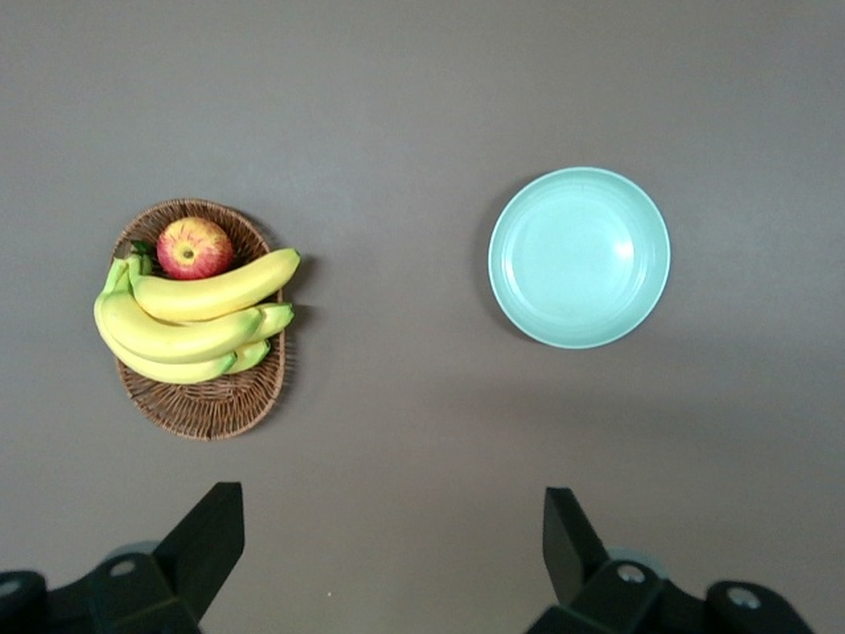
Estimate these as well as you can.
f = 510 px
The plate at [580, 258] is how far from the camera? 58.2 centimetres
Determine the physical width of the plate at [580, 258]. 19.9 centimetres
